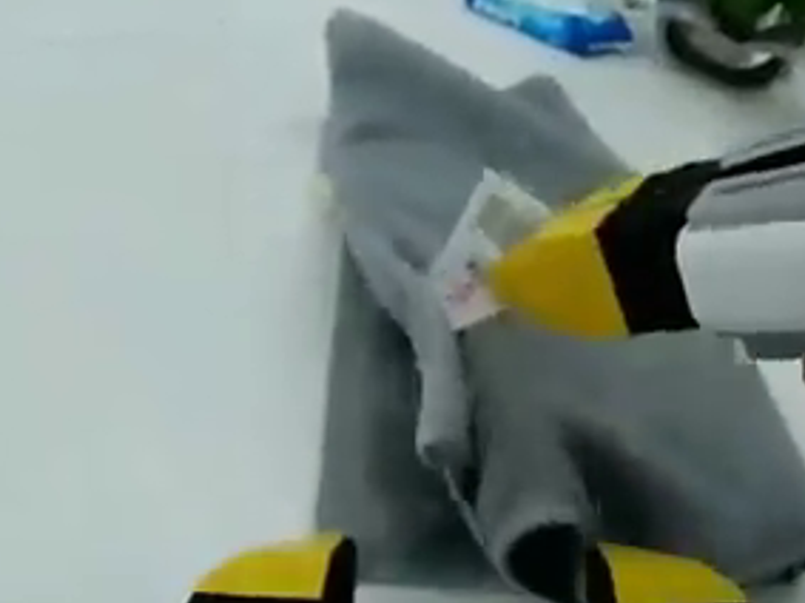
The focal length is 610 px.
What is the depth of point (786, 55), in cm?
56.0
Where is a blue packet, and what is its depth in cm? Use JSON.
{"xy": [516, 4], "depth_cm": 58.3}
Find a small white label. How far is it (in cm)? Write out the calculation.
Location: (504, 217)
Edges: (449, 320), (518, 185)
Size in pixels = sqrt((518 - 449)**2 + (320 - 185)**2) = 152 px
True size ~ 4.1 cm
Depth = focal length * true size / size in pixels = 610 * 4.1 / 152 = 16.5 cm
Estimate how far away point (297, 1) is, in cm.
54.3
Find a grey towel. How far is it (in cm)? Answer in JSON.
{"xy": [686, 445], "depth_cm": 20.7}
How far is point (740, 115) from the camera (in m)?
0.565
